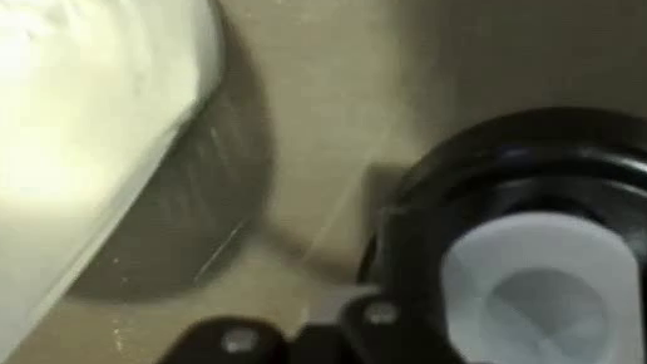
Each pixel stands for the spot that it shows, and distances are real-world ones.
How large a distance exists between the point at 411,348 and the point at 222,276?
13.4cm

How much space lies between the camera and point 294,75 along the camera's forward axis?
214 millimetres

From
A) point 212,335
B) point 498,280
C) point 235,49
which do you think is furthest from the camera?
point 235,49

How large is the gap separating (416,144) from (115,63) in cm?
7.5

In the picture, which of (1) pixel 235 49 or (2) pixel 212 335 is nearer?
(2) pixel 212 335

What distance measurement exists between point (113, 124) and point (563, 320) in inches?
3.69

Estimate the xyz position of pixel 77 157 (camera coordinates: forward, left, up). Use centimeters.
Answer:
(15.2, 3.9, 0.4)

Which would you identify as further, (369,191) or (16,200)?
(369,191)

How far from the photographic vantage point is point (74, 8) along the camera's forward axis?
16.4 centimetres

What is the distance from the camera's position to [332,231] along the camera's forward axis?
0.751 feet

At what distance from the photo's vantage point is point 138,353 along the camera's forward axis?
0.262 m

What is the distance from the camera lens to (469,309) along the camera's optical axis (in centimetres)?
18.4

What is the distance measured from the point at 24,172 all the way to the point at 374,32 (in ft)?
0.302

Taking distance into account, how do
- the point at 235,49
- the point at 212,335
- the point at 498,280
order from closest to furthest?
the point at 212,335, the point at 498,280, the point at 235,49

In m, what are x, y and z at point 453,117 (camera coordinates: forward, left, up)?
(0.208, -0.030, 0.015)

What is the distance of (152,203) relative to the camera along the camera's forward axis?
23.9cm

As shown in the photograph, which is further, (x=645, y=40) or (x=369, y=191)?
(x=369, y=191)

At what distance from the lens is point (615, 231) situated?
17.7 centimetres

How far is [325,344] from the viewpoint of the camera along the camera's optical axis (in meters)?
0.127

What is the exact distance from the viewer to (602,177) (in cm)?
17.9

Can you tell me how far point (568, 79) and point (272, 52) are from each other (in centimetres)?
6.7

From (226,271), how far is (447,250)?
7.6 cm

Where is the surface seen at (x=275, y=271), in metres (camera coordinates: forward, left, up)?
(0.238, 0.012, -0.023)
